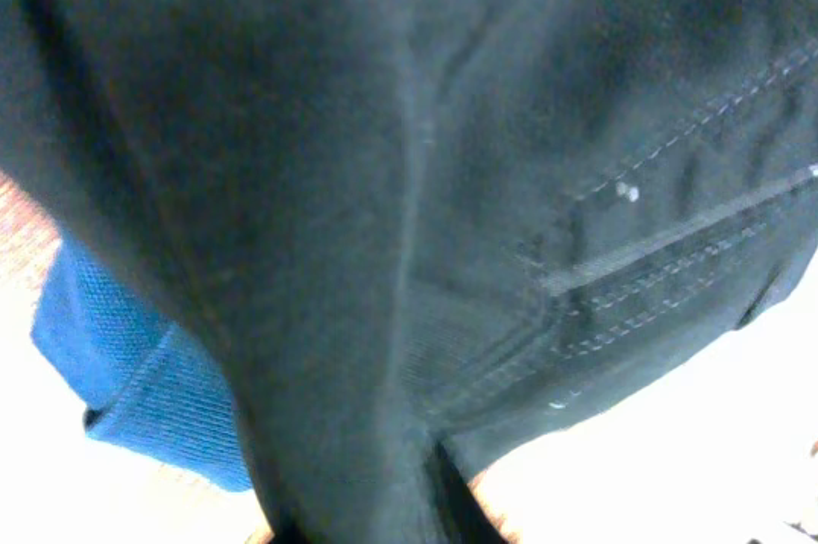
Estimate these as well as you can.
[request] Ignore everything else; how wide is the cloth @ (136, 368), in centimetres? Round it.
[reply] 3 centimetres
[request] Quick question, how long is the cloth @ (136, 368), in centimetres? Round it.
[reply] 7 centimetres
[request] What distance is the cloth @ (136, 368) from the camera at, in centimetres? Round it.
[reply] 11 centimetres
